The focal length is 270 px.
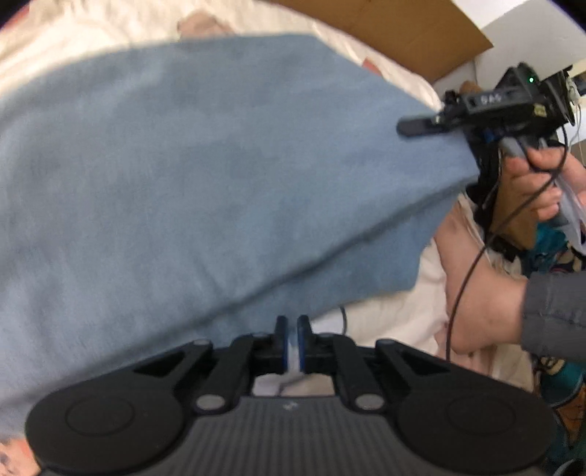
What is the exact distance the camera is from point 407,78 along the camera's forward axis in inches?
16.63

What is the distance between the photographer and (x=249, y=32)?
267 millimetres

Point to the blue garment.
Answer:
(205, 175)

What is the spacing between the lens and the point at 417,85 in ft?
1.416

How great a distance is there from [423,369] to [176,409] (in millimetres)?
70

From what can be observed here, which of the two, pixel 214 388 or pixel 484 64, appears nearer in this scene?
pixel 214 388

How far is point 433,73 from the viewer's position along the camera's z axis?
1.451 feet

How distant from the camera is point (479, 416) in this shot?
0.142ft

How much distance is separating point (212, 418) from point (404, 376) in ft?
0.166

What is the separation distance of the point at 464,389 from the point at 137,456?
79 millimetres

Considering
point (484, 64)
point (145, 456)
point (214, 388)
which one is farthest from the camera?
point (484, 64)

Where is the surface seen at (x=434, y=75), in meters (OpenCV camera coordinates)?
(0.329, -0.411, 0.450)

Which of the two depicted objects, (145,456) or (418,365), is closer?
(145,456)

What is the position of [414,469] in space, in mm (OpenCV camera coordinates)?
(23, 40, 34)

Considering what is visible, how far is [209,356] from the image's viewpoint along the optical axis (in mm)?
84

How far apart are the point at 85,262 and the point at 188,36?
27.5 cm

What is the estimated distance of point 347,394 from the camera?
6.1 centimetres

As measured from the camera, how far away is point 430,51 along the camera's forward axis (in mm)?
387
